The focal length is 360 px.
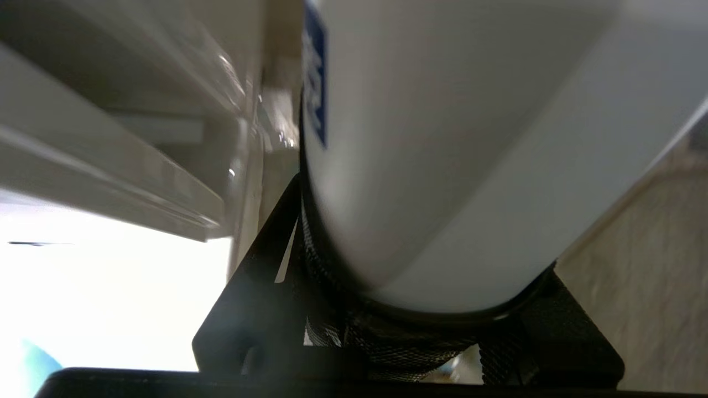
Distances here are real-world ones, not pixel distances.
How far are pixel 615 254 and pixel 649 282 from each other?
91mm

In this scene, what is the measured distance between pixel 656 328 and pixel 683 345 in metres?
0.06

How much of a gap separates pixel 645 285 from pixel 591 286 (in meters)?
0.12

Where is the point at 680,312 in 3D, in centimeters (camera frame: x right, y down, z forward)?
(67.1, 23.1, 72.2)

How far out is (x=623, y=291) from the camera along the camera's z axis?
0.72 metres

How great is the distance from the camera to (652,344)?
0.71m

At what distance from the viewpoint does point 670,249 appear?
73.7 cm

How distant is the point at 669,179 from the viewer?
29.87 inches

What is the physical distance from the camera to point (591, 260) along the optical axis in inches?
28.34

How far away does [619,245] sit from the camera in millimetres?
729

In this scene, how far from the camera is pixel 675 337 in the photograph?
715 mm

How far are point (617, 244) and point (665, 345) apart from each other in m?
0.22

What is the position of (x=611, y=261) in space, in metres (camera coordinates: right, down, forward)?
(0.528, 0.127, 0.723)

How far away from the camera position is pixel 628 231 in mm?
734

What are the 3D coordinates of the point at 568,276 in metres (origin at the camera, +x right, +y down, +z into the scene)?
(0.432, 0.154, 0.711)

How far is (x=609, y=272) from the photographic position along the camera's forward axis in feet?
2.36

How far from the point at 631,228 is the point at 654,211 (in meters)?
0.07
